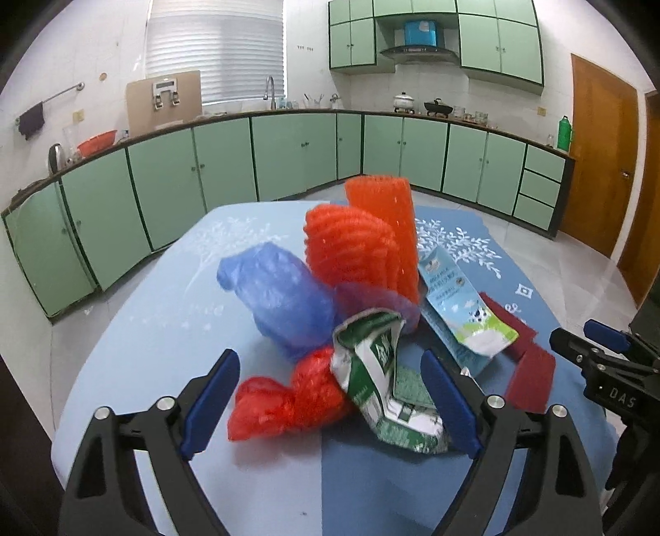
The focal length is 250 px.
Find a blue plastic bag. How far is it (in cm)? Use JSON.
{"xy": [292, 308], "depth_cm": 13.9}
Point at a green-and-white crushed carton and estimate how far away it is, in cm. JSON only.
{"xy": [363, 365], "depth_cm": 14.4}
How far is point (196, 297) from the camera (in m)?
0.27
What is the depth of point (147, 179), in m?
1.08
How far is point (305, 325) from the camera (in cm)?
14.3
